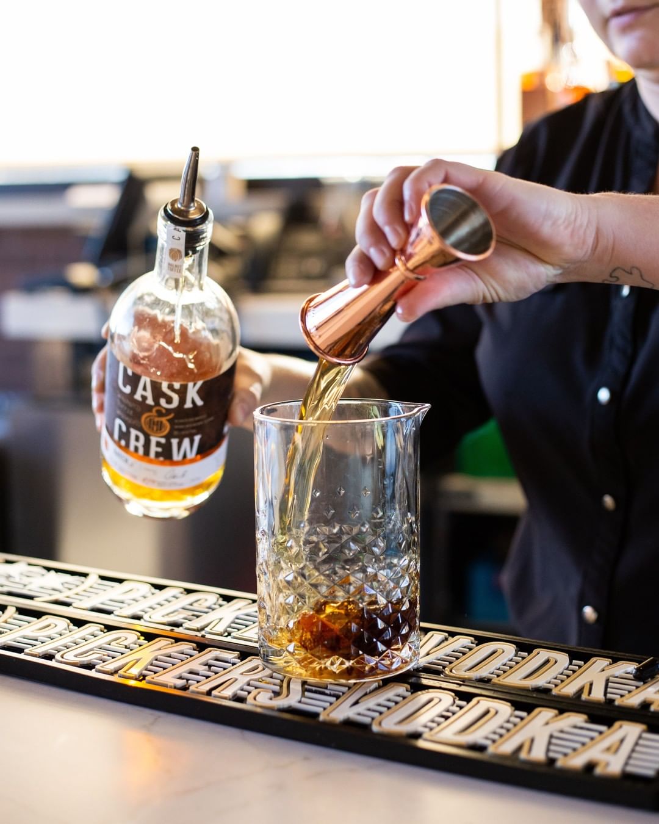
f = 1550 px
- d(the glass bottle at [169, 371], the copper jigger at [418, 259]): 19.8cm
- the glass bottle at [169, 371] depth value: 95.4cm
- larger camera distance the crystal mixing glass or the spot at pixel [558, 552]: the spot at pixel [558, 552]
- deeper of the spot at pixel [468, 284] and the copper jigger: the spot at pixel [468, 284]
